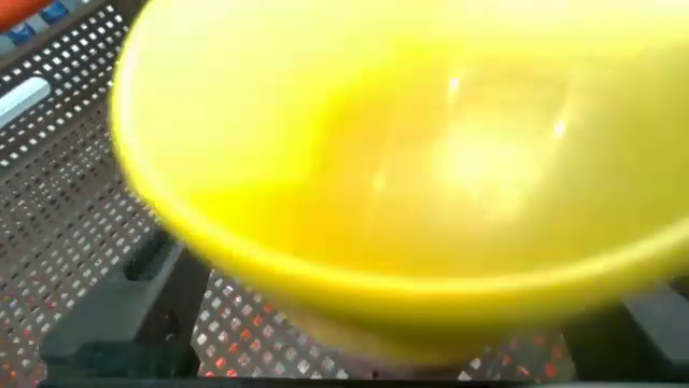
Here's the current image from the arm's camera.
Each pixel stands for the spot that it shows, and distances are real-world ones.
Input: How far is the point at (x=64, y=263) from the point at (x=58, y=113)?
Output: Close to 0.169 metres.
Input: I'd like the distance from the camera to the point at (x=30, y=223).
Output: Roughly 0.320 metres.
Input: How far is the point at (x=163, y=283) from where the picture was taken?
Output: Around 0.077 metres.
